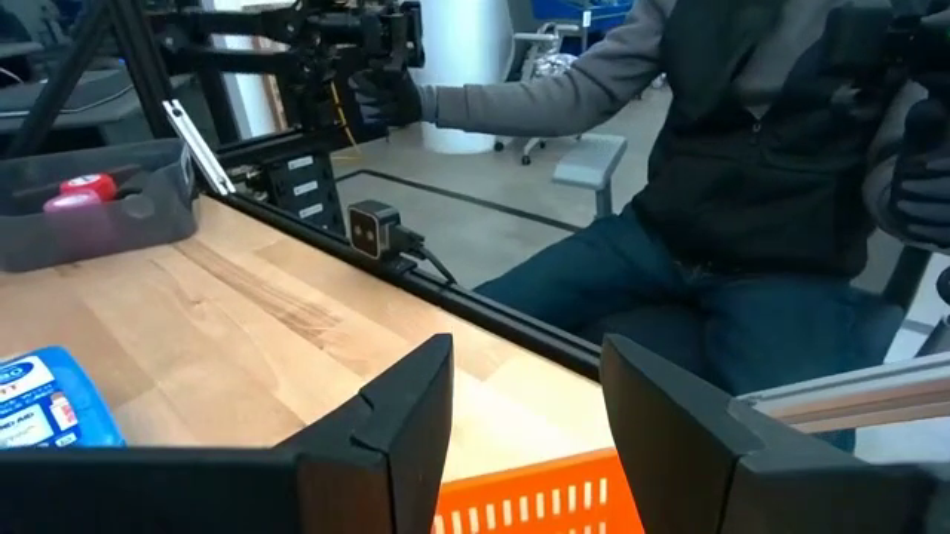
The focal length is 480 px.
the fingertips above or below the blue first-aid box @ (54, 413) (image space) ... above
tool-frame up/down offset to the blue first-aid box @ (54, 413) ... down: 11.0 cm
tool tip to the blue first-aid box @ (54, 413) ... 30.1 cm
